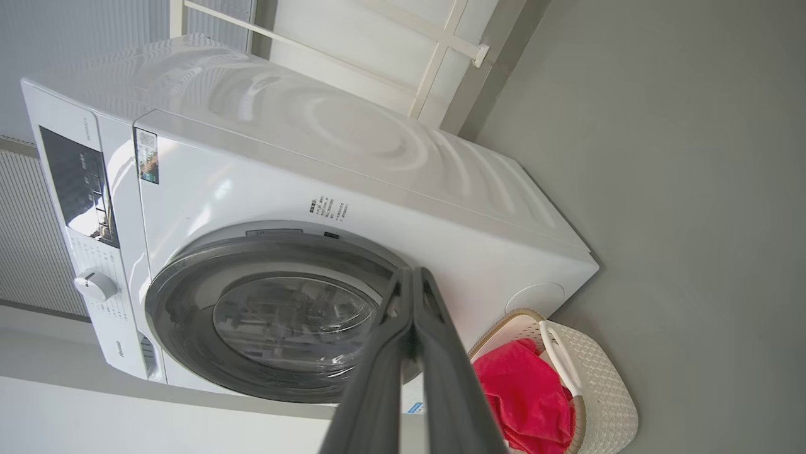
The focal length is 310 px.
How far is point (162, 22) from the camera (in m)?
1.066
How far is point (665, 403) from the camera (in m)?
0.413
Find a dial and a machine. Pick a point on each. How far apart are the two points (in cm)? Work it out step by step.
Dial: pixel (94, 285), depth ≈ 47.8 cm
Machine: pixel (377, 163), depth ≈ 50.2 cm
Offset in the image plane ≈ 49.1 cm
Depth offset = 50.2 - 47.8 = 2.4 cm
Total distance = √(offset in the image plane² + depth offset²) = √(49.1² + 2.4²) = 49.2 cm
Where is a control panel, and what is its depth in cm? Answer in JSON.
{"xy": [79, 183], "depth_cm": 39.2}
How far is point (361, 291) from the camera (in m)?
0.480
